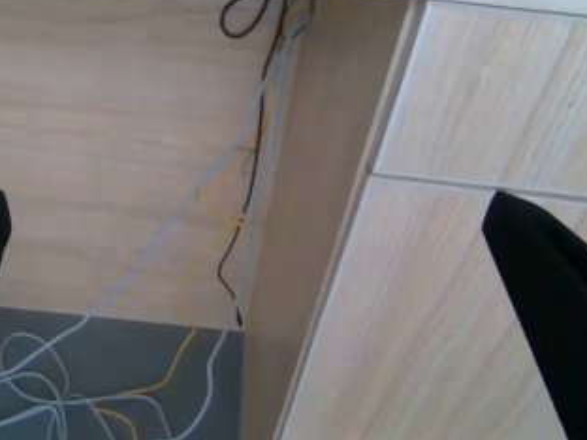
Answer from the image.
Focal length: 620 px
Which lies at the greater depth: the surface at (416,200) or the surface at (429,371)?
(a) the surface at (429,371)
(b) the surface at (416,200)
a
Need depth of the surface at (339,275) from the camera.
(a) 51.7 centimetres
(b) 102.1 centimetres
a
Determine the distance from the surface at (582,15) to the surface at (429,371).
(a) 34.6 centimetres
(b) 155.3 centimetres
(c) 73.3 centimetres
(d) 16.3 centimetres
a
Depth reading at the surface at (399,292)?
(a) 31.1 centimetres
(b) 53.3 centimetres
b
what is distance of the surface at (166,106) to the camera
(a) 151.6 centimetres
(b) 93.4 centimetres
b
